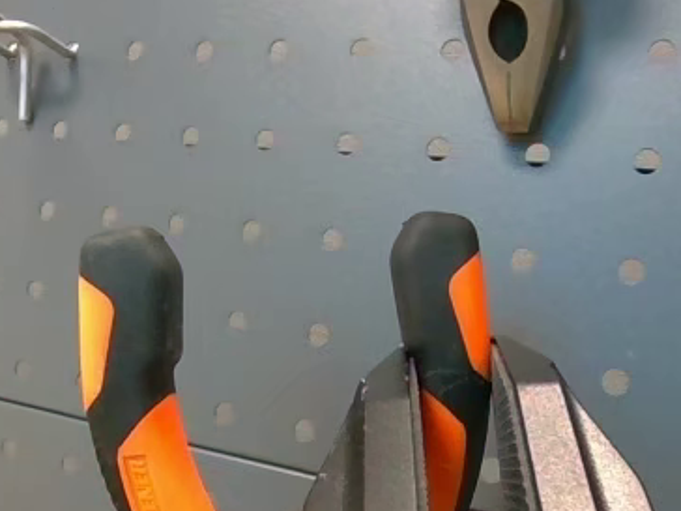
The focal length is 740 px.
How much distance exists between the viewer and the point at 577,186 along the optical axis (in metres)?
0.177

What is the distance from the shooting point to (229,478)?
205mm

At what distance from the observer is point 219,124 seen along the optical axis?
22.7cm

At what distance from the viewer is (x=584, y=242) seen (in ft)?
0.574

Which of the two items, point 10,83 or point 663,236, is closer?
point 663,236

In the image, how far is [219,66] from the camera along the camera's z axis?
0.230 meters

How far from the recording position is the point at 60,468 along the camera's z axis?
0.232 meters

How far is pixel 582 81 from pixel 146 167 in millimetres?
131

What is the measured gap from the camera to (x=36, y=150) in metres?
0.254

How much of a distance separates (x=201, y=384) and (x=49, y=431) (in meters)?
0.057

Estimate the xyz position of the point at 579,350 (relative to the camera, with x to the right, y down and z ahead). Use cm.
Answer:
(5.8, 2.3, 17.2)

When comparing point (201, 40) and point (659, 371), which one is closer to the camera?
point (659, 371)

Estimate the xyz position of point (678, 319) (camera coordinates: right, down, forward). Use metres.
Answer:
(0.079, 0.015, 0.164)

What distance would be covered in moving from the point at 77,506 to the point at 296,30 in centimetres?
15.7

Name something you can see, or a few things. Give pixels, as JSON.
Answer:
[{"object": "pliers", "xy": [171, 457]}]

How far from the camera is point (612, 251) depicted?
0.172m

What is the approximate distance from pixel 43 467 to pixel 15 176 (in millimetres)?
96
